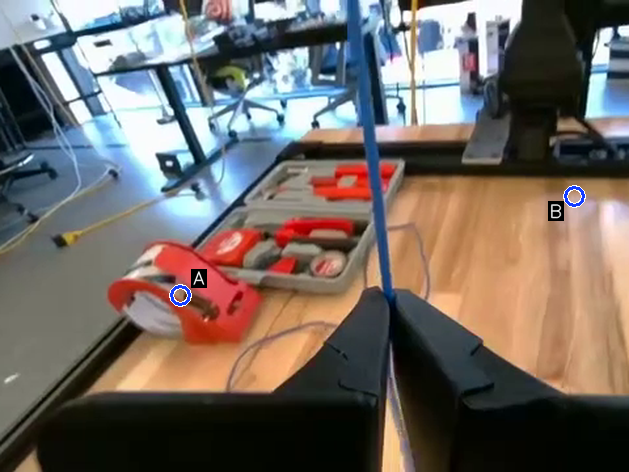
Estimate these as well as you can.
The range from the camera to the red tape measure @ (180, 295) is 15.5 inches.
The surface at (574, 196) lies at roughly 18.3 inches from the camera.
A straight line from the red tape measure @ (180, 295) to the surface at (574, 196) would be 17.2 inches long.
